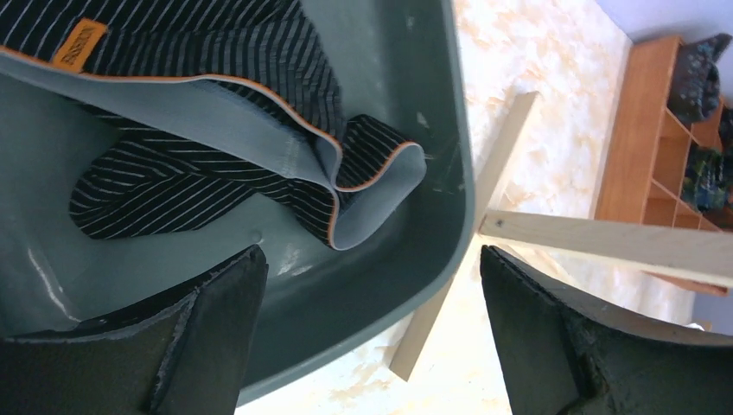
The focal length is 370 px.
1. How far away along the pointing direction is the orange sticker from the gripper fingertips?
67 mm
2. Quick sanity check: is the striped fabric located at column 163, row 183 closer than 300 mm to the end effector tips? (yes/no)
Yes
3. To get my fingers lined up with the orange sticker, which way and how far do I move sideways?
124 mm left
